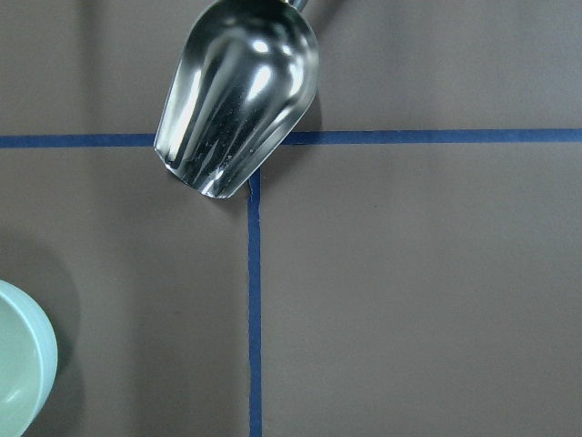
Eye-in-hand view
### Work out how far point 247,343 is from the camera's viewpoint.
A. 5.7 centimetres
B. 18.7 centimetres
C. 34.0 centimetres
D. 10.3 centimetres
C

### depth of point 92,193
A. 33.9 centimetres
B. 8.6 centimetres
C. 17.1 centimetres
A

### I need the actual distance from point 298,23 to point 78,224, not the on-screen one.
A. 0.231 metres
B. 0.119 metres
A

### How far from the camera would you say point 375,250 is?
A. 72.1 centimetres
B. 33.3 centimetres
B

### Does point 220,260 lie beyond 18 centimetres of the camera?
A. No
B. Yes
B

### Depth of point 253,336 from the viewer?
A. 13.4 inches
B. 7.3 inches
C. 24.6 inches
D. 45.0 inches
A

